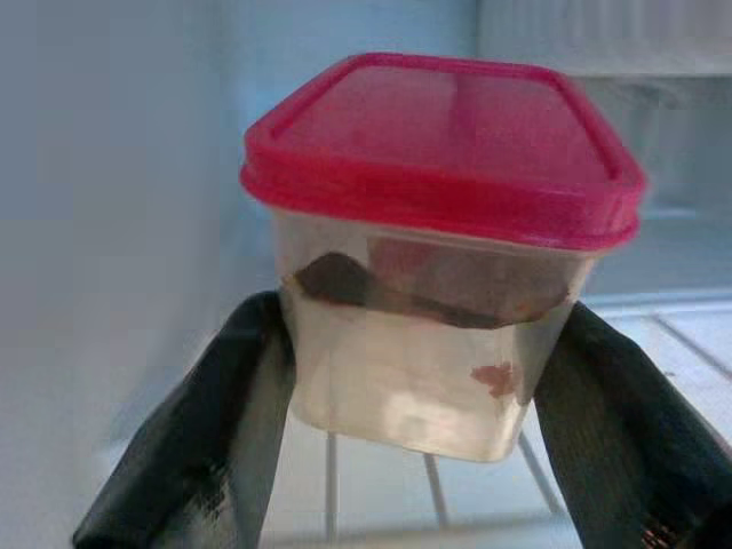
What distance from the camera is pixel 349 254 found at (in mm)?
72

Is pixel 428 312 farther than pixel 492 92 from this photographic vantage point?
No

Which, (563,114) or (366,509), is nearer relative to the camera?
(563,114)

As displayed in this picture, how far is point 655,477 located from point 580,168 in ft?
0.14

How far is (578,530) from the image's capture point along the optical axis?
0.07 m

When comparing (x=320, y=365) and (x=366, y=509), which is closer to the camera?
(x=320, y=365)

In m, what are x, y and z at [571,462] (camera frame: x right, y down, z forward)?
(0.033, 0.031, 0.076)

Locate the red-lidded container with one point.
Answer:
(442, 276)

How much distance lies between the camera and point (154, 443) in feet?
0.20

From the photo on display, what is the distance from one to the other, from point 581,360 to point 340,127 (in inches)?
2.19

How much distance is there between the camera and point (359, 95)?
96mm

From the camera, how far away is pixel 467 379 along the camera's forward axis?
0.09 metres

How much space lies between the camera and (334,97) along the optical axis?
9.4 centimetres

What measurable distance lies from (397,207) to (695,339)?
0.760 feet

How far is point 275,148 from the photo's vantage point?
6.6cm

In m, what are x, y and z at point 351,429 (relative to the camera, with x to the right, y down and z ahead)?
(-0.004, 0.034, 0.102)

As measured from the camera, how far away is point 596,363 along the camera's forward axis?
0.07 metres

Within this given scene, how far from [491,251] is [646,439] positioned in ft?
0.10
